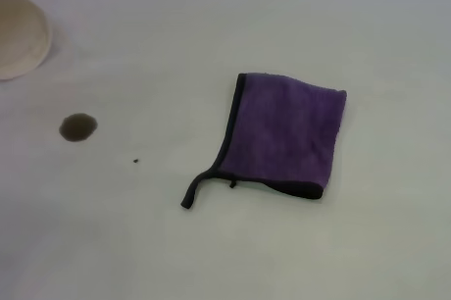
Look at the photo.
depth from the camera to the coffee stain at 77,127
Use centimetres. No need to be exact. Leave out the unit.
59

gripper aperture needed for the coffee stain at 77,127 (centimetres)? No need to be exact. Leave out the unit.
4

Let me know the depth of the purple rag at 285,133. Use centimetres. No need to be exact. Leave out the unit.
57

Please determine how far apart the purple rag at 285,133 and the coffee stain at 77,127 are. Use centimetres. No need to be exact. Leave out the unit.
20

